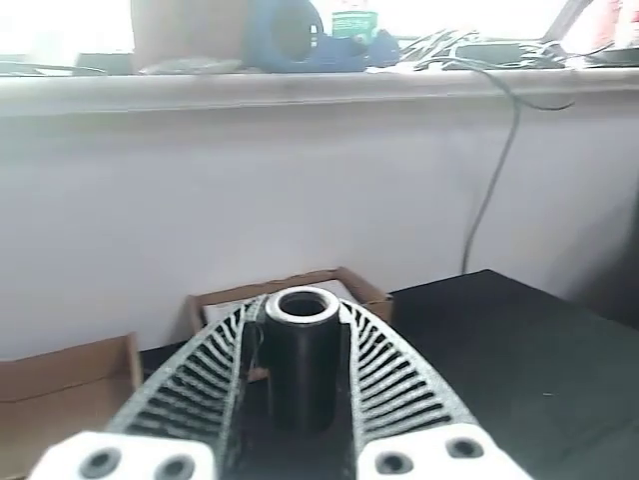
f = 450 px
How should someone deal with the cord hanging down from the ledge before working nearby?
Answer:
Move it aside or tuck it away so that it doesn't get snagged or pulled.
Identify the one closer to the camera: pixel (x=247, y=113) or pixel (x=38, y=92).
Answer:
Pixel (x=38, y=92).
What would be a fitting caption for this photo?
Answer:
A gripper with ribbed fingers holds a dark tube above a black tabletop, near open cardboard boxes.
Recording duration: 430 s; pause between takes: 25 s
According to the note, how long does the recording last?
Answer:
The recording lasts 430 s.
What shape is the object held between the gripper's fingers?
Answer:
It is a cylinder with a round opening at the top.
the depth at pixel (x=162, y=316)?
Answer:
47 centimeters.
